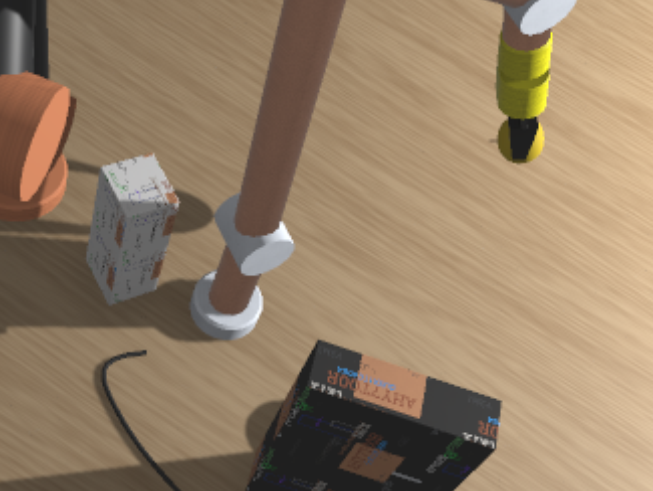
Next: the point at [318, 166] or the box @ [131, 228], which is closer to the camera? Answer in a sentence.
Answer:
In the comparison between the point at [318, 166] and the box @ [131, 228], the closer to the camera is the box @ [131, 228].
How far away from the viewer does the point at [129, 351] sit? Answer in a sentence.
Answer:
The point at [129, 351] is at a depth of 135 cm.
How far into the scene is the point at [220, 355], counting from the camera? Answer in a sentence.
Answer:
The point at [220, 355] has a depth from the camera of 139 cm.
